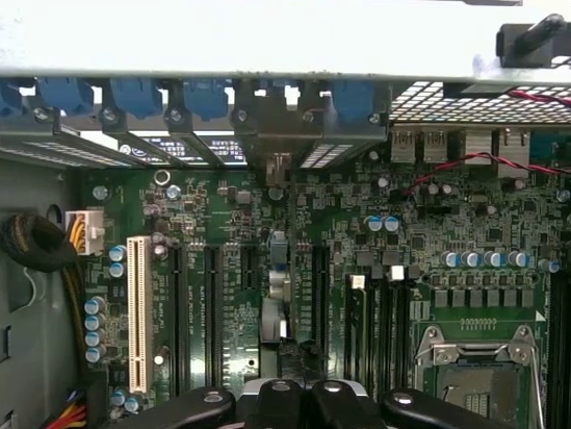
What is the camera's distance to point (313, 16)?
0.09m

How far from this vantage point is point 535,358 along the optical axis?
0.799ft

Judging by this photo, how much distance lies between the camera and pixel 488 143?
214 mm

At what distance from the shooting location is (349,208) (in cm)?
23.8

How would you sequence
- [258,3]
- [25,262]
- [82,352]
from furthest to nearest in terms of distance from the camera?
[82,352], [25,262], [258,3]

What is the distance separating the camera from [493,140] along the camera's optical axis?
0.22 m

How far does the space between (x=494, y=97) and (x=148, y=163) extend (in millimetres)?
170

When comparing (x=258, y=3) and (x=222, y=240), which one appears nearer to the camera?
(x=258, y=3)

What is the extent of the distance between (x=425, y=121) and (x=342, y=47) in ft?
0.43

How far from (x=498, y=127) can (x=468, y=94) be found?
0.12 meters

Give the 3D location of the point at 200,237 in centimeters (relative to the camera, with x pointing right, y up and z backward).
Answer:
(-4.9, -1.4, -23.5)

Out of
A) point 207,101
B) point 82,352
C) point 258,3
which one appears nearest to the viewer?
point 258,3

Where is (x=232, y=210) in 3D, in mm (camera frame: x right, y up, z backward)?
(-31, 2, -235)

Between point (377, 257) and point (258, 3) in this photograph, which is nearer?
point (258, 3)

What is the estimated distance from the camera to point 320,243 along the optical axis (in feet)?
0.78

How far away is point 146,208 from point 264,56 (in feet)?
0.55

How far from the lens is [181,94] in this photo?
0.12 metres

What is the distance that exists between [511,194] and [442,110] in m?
0.10

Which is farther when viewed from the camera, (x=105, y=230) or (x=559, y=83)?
(x=105, y=230)

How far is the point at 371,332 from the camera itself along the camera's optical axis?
0.24m

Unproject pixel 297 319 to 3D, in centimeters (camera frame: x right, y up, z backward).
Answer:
(0.7, -6.0, -23.5)

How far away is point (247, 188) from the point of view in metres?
0.24
